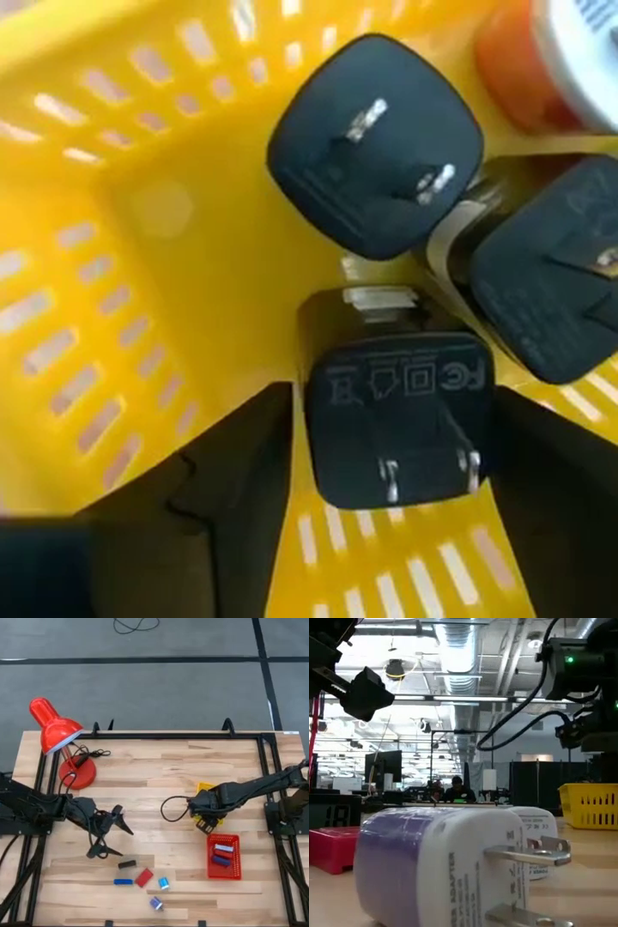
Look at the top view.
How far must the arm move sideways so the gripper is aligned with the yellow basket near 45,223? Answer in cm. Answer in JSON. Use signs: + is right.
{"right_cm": -6.0}

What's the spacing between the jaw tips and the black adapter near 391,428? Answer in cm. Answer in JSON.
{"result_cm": 2.1}

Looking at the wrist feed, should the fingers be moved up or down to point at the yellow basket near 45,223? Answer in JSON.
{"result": "up"}

